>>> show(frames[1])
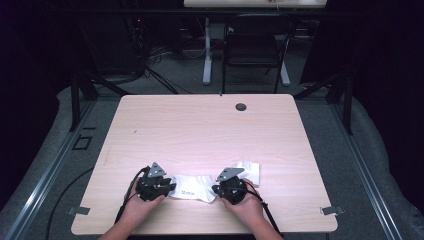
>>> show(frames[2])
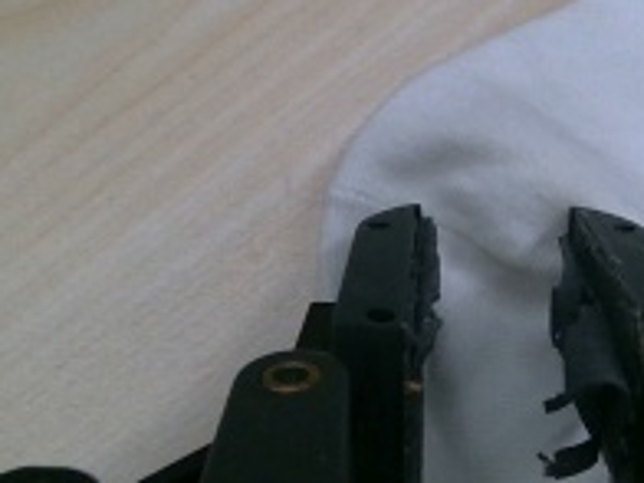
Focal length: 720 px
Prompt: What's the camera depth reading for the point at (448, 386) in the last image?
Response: Approximately 9.3 centimetres.

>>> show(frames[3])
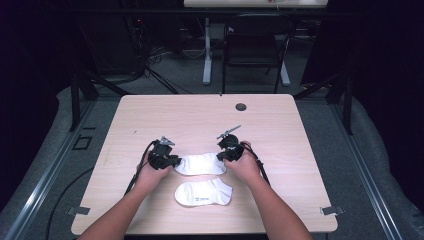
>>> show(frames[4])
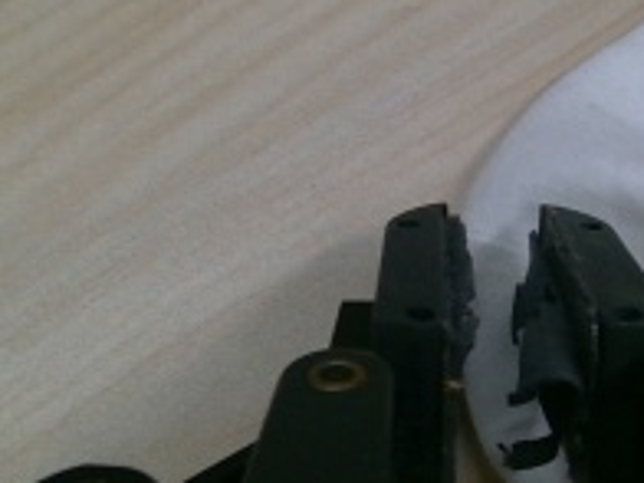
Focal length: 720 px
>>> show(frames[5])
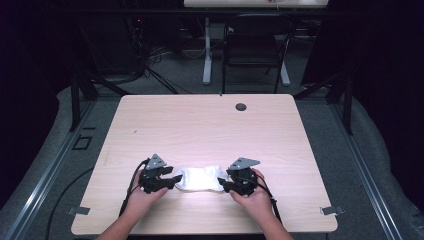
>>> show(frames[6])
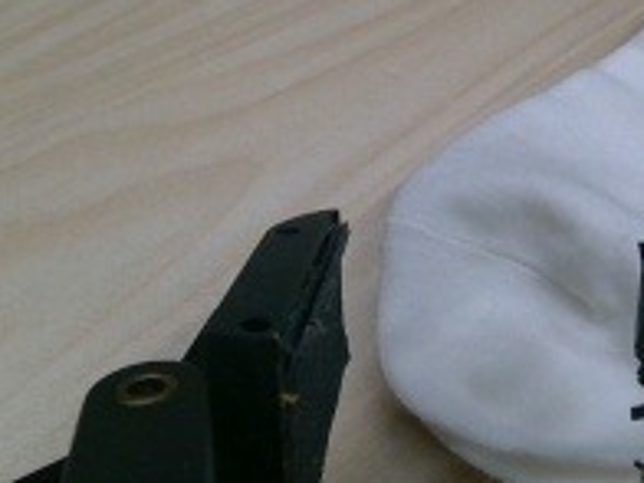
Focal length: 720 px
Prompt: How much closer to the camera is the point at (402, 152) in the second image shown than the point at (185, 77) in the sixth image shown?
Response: 6.1 centimetres.

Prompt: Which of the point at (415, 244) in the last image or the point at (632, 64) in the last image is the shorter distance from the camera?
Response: The point at (415, 244) in the last image.

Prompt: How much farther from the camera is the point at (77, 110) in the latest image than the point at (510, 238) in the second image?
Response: 6.6 centimetres.

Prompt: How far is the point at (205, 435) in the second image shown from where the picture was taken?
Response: Approximately 11.1 centimetres.

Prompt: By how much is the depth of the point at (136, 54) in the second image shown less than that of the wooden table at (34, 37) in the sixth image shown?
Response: 3.6 centimetres.

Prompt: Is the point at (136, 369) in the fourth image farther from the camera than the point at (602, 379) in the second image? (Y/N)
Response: Y.

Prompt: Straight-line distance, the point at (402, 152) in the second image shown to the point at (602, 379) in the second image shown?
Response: Approximately 4.8 centimetres.

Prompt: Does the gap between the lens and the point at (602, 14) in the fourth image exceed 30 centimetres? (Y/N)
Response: N.

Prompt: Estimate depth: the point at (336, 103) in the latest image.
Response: Approximately 16.4 centimetres.

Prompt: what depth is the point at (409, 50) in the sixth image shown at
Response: Approximately 17.2 centimetres.

